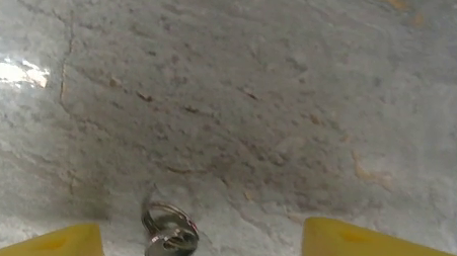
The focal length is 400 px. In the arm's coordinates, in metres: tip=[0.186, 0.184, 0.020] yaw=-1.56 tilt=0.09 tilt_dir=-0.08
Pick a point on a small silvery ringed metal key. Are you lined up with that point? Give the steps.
Small silvery ringed metal key: pixel (167, 250)
Where the gripper would land: (202, 215)
Error right in the image ≈ -0.009 m
Error up in the image ≈ -0.012 m
Image right, in the arm's axes = (cos(yaw), sin(yaw)) = (cos(-1.56), sin(-1.56)) = (0.011, -1.000)
Image up, in the arm's axes = (-sin(yaw), cos(yaw)) = (1.000, 0.011)
Move = error right × image right + error up × image up = -0.009 × (0.011, -1.000) + (-0.012) × (1.000, 0.011) = (-0.012, 0.009) m
Target = tip + move = (0.186, 0.184) + (-0.012, 0.009) = (0.174, 0.193) m
Length of the move = √((-0.012)² + 0.009²) = 0.015 m
Lined up (within 0.02 m)? 0.015 < 0.02, so yes
